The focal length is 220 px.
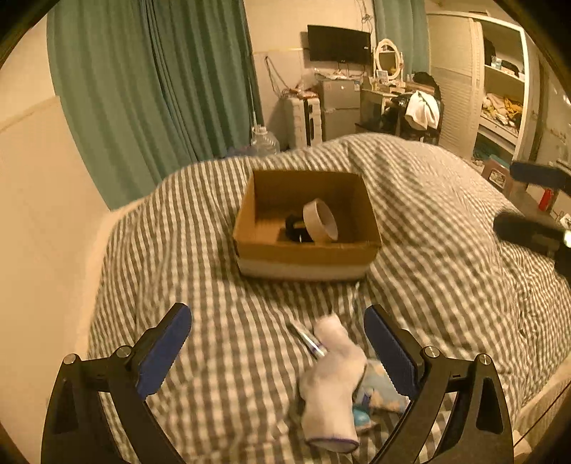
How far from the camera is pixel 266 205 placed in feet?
1.555

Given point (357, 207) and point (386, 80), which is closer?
point (357, 207)

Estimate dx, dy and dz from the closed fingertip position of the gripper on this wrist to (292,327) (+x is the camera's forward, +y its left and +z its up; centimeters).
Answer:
(16.8, -2.2, -8.4)

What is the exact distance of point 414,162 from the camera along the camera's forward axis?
44.7cm

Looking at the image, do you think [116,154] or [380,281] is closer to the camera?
[380,281]

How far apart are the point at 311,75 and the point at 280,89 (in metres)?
0.353

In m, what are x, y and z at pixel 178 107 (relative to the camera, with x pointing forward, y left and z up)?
(1.730, 0.989, 1.376)

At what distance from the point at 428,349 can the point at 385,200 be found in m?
0.412

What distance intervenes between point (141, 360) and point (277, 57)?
2.419m

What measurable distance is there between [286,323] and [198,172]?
0.402 metres

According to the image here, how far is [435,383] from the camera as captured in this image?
48 millimetres

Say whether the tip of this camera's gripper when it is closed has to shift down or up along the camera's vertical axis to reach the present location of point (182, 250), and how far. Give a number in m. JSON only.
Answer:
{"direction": "up", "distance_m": 0.026}

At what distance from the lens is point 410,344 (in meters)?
0.070

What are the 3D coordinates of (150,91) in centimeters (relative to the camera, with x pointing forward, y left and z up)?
(124.5, 103.3, 125.2)

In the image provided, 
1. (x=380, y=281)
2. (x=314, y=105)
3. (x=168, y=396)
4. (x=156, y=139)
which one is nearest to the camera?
(x=168, y=396)

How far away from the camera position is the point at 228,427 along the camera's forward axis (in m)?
0.160

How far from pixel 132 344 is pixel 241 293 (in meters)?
0.231

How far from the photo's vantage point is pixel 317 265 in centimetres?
32.3

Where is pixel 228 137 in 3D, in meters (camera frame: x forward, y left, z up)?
(2.144, 0.526, 1.157)

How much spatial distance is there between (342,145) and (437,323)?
519mm

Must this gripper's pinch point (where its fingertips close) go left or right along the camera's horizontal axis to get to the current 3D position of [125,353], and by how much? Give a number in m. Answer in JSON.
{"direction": "left", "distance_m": 0.058}

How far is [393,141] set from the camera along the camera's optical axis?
51.3 centimetres

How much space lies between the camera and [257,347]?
243 mm

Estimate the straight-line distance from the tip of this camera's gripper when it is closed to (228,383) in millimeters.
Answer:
141

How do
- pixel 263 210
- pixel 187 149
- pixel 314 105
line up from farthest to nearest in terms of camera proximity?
pixel 187 149 → pixel 314 105 → pixel 263 210

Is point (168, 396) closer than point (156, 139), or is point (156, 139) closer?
point (168, 396)

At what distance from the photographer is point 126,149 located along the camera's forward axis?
3.039 ft
